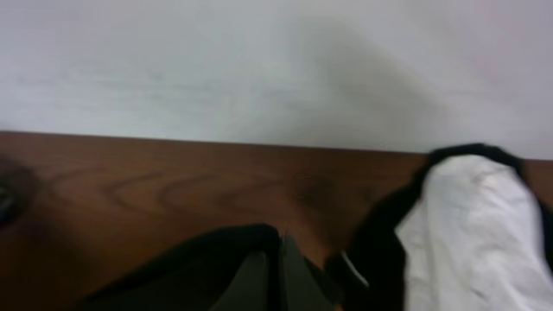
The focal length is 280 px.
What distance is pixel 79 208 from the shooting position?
0.455 meters

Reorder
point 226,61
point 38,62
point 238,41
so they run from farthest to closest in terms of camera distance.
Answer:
point 38,62 → point 226,61 → point 238,41

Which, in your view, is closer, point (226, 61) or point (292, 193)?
point (226, 61)

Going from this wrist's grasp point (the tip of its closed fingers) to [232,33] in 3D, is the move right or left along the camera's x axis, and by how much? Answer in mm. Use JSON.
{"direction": "left", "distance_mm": 44}

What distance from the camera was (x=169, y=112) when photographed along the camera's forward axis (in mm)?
438

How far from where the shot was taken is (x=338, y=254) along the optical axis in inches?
15.91

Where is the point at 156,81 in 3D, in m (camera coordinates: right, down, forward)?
(-0.158, -0.098, 0.377)

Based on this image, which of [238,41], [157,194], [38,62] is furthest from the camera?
[157,194]

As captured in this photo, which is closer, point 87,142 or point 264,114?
point 264,114

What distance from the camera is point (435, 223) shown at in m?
0.396

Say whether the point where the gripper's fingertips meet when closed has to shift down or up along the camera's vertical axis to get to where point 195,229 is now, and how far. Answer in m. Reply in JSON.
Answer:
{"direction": "down", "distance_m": 0.081}

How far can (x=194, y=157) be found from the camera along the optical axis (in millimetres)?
492

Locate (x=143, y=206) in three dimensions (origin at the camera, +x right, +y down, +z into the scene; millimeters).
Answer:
(-211, 85, 452)

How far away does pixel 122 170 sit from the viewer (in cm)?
48.6

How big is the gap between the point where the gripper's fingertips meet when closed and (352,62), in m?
0.280

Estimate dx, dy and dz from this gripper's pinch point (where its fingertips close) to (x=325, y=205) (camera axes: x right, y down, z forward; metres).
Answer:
(0.081, 0.046, 0.347)

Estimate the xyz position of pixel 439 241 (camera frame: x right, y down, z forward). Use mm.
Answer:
(228, 120, 383)

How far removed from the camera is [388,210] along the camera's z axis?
16.66 inches

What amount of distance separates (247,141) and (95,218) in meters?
0.275

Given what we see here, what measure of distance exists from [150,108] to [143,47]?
0.125 metres

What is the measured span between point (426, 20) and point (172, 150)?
1.382 feet

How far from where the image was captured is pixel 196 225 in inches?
17.08

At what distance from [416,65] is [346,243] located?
10.15 inches

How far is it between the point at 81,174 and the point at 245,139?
293 mm

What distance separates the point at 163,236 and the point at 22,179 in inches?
11.32

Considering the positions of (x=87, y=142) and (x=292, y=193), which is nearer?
(x=292, y=193)

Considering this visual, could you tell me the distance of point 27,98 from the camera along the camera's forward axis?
44.1 centimetres
